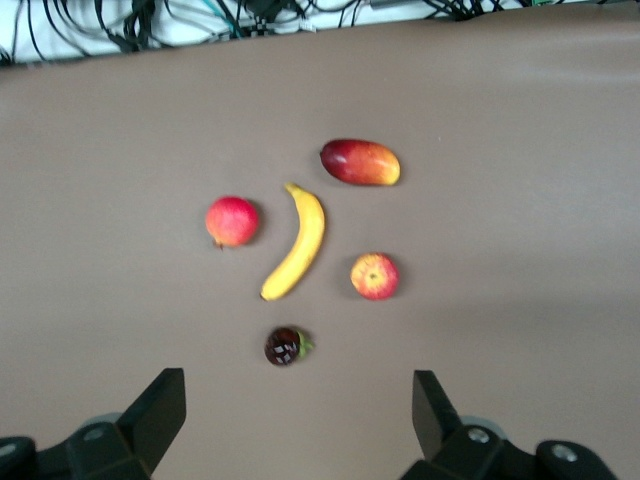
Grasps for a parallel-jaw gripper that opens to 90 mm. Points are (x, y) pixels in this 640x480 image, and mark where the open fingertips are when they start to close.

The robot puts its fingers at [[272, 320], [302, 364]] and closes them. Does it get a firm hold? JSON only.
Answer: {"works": true}

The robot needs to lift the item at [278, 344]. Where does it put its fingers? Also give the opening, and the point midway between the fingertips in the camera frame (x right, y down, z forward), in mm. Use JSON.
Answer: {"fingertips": [[268, 327], [306, 359]], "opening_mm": 80, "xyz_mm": [-57, 161, 626]}

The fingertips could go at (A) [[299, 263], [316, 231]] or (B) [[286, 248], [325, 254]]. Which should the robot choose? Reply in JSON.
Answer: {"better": "B", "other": "too_narrow"}

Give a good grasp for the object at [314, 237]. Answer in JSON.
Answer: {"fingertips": [[290, 243], [325, 252]]}

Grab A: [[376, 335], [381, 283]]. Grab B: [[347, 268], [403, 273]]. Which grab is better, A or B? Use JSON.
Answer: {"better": "B", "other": "finger_hits_object"}

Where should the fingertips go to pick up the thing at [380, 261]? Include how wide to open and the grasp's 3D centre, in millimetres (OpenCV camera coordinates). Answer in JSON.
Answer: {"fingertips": [[346, 276], [404, 274]], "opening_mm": 87, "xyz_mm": [79, 48, 590]}

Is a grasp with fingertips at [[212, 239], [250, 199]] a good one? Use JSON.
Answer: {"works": true}

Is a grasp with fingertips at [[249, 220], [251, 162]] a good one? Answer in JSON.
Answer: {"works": false, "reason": "finger_hits_object"}

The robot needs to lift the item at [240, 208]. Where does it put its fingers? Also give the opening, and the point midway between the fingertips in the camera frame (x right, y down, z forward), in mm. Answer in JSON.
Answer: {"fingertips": [[231, 249], [236, 192]], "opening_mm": 90, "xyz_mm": [-141, -36, 610]}

